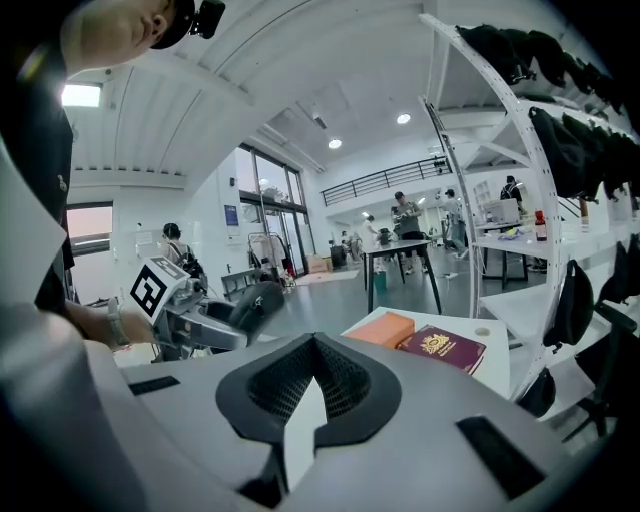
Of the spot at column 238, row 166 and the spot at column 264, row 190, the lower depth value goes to the spot at column 238, row 166.
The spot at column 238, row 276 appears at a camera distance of 282 cm.
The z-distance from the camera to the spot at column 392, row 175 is 490 cm.
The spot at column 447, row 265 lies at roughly 265 cm from the camera.
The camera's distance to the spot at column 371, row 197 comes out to 528 cm.
